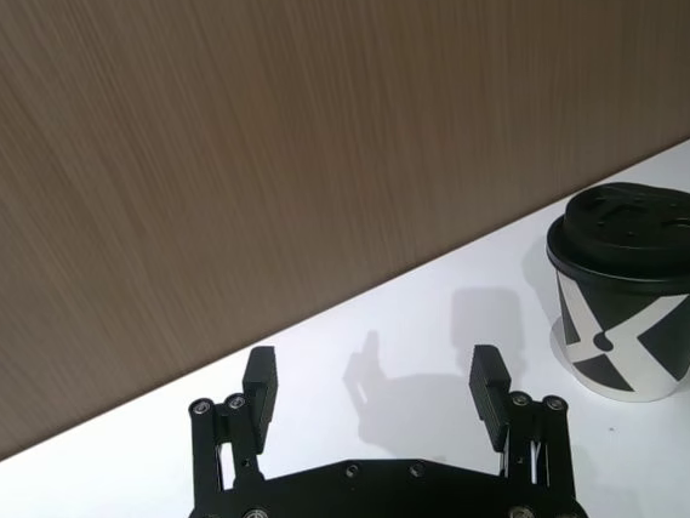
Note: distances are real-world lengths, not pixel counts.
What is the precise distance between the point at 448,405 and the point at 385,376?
0.177ft

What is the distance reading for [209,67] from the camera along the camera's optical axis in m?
0.311

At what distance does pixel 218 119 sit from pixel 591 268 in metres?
0.247

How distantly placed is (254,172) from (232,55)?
0.261ft

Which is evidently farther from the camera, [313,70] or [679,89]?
[679,89]

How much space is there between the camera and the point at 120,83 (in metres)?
0.293

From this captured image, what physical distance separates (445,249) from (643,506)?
27.8 centimetres

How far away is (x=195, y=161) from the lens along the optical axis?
1.081 ft

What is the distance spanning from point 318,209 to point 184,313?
131mm

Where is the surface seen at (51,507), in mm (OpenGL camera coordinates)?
(-191, -162, -311)

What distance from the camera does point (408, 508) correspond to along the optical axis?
0.097m

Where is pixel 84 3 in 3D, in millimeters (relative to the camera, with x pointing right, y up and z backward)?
(-145, 143, -271)

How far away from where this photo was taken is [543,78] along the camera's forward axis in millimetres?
433

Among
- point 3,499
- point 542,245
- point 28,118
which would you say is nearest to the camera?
point 28,118

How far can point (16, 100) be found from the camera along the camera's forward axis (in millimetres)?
274

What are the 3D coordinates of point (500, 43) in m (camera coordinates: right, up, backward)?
(0.131, 0.182, -0.401)

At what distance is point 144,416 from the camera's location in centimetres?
36.6

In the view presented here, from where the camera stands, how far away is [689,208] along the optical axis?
0.230 m

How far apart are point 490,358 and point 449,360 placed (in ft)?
0.630

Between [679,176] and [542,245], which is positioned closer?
[542,245]

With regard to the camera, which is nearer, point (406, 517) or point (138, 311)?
point (406, 517)

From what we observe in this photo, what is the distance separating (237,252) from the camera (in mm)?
369

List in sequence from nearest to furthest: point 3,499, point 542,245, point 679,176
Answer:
point 3,499 → point 542,245 → point 679,176
